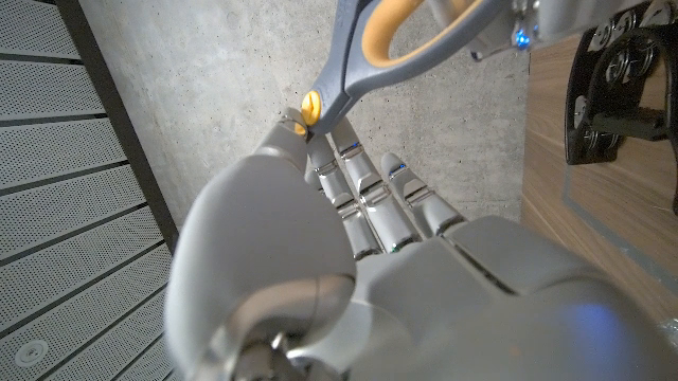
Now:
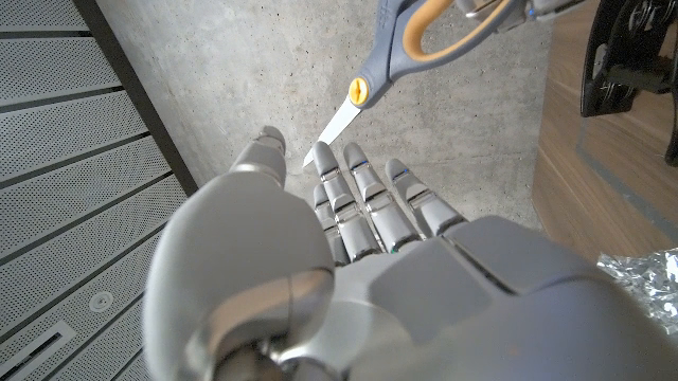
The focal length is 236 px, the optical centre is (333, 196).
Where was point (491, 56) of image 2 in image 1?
[472, 107]
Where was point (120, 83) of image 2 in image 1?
[104, 110]
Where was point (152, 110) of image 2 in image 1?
[134, 139]
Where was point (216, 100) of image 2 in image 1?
[202, 132]
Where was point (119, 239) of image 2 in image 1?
[71, 276]
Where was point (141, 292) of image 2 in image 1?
[87, 341]
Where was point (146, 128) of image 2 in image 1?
[125, 157]
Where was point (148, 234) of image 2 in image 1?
[108, 271]
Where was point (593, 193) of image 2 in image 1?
[586, 245]
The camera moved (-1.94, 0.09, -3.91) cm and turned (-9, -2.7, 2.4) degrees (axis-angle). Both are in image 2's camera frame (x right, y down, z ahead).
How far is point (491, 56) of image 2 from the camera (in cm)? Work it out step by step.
Match in image 1: (472, 107)
Lens distortion: small, but non-square pixels can throw off triangulation
Depth ≈ 62.8 cm
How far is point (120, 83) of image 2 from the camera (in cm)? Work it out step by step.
Match in image 1: (104, 110)
Lens distortion: small, but non-square pixels can throw off triangulation
Depth ≈ 107.4 cm
